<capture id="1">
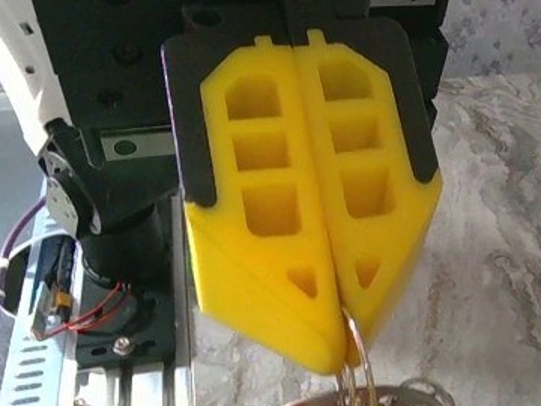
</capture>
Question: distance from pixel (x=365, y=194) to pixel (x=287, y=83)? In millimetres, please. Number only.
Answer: 27

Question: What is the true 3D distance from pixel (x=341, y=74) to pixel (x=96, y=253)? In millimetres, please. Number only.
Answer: 369

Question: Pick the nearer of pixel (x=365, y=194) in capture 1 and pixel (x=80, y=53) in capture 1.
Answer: pixel (x=365, y=194) in capture 1

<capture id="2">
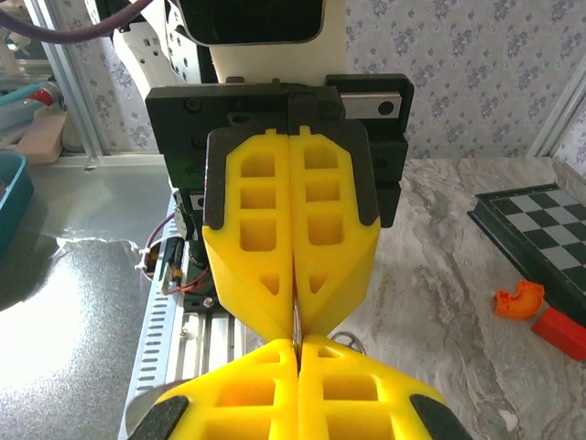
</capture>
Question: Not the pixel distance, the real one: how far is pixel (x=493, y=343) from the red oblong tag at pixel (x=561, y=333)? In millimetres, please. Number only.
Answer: 81

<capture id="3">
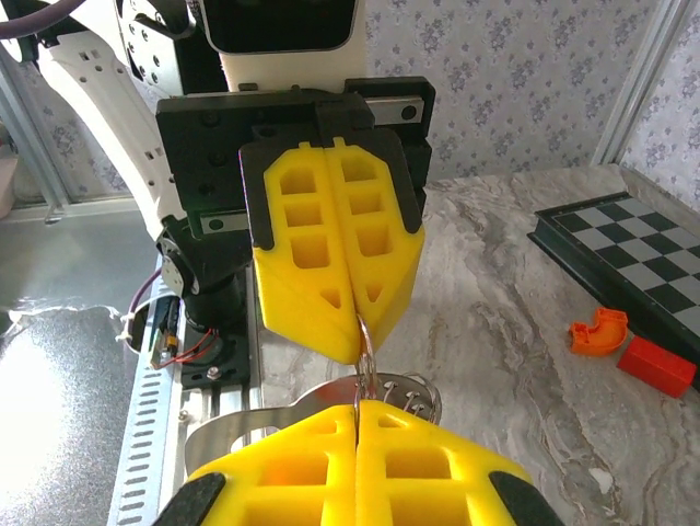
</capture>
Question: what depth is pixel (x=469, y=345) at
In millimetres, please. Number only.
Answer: 488

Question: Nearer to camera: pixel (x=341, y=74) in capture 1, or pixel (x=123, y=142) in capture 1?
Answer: pixel (x=341, y=74) in capture 1

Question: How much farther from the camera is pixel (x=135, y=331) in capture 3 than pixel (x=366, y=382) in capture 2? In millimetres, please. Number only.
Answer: 424

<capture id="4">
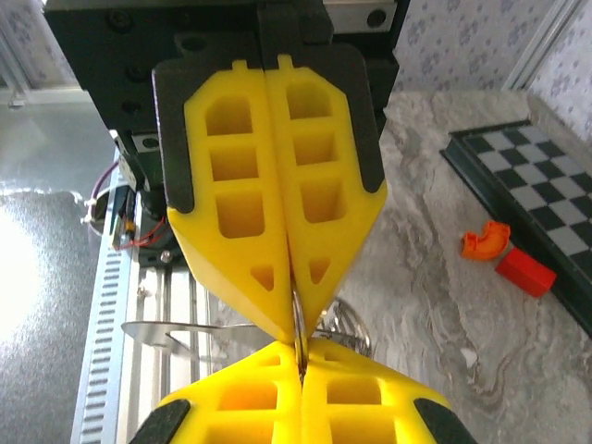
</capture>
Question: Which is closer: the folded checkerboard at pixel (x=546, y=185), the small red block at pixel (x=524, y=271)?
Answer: small red block

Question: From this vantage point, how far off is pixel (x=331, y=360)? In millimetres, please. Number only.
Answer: 80

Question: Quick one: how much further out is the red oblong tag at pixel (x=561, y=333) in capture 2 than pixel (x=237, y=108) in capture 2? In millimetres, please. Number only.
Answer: 316

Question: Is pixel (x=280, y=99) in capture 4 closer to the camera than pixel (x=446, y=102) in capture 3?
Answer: Yes

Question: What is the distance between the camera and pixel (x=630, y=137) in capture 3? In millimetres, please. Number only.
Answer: 832

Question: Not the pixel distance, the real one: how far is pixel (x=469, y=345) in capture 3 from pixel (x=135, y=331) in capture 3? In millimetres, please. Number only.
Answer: 388

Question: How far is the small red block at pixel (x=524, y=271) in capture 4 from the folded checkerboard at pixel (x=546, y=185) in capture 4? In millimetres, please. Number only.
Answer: 172

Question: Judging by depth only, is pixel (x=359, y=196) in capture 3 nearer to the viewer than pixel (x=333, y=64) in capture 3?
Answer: Yes

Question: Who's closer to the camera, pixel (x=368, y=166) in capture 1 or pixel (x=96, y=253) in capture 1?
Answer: pixel (x=368, y=166) in capture 1

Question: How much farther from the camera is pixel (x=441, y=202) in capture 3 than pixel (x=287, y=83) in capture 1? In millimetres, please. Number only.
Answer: 594

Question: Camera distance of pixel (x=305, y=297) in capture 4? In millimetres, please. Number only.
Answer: 80

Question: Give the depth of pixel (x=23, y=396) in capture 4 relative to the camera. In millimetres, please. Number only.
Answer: 351

